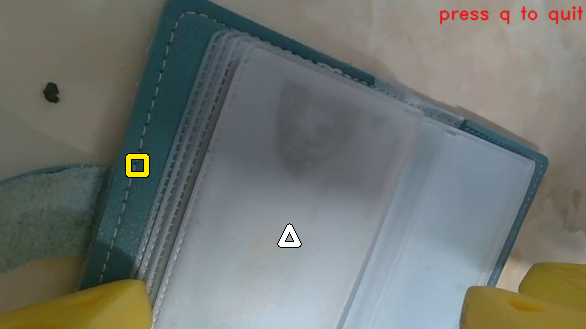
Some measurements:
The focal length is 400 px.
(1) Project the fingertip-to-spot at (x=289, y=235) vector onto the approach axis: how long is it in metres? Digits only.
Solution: 0.019
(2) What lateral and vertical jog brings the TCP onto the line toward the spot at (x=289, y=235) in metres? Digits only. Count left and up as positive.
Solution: 0.005, 0.005
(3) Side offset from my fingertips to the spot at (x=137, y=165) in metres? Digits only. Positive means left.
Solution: 0.038
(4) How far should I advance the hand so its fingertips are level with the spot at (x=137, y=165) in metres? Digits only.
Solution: 0.010
